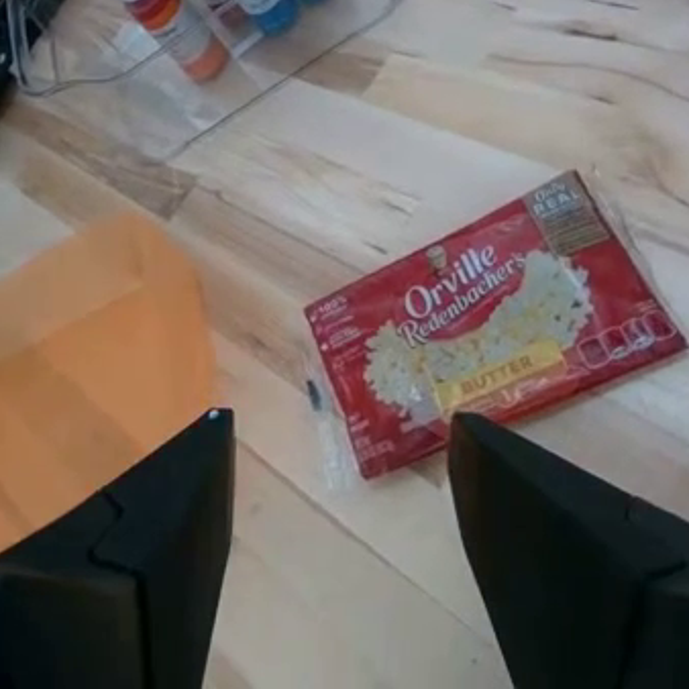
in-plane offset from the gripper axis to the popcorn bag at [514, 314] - Right: 102 mm, down: 55 mm
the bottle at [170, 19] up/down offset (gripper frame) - Up: 91 mm
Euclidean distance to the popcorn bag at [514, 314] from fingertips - 243 mm
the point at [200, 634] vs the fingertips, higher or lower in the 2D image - Lower
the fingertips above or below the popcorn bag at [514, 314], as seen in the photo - Below
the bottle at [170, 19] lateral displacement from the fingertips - Left: 89 mm
